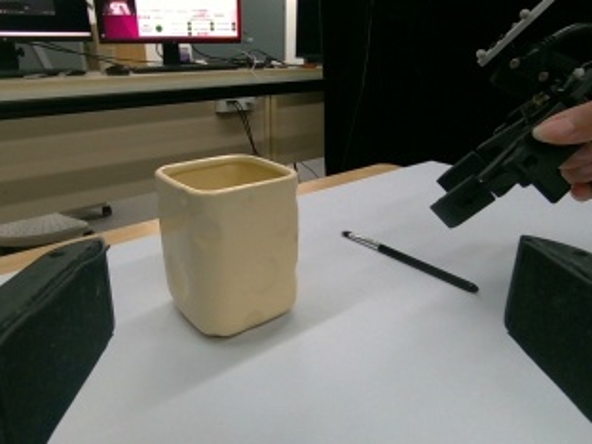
I'd like the distance from the camera to the brush. I need it in centimetres. Return JSON. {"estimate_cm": 38.0}
Wider than 4 centimetres? I mean the cream cup. Return JSON. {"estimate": true}
I'm curious how long the cream cup is. I need it in centimetres. Return JSON. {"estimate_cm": 13.4}
From where this photo was taken, how far away is the cream cup? I need it in centimetres. Return JSON. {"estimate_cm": 25.2}
